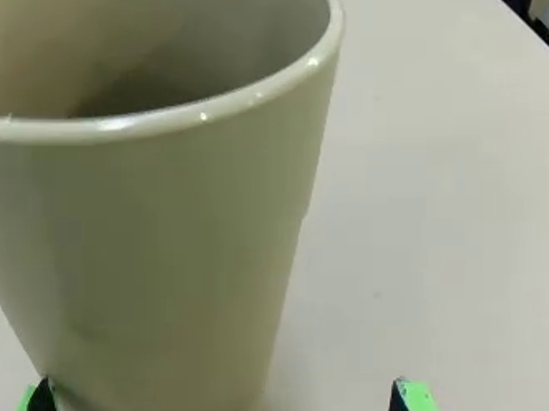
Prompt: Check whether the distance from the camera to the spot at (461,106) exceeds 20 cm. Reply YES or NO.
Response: YES

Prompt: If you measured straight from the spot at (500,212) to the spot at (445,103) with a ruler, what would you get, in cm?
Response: About 9.8 cm apart.

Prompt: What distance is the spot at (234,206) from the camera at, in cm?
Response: Around 8.7 cm.

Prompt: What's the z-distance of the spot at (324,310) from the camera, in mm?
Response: Its depth is about 252 mm.

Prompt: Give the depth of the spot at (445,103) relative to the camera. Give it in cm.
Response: Somewhere near 37.2 cm.

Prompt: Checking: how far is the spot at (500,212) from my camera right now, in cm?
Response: 30.2 cm, roughly.

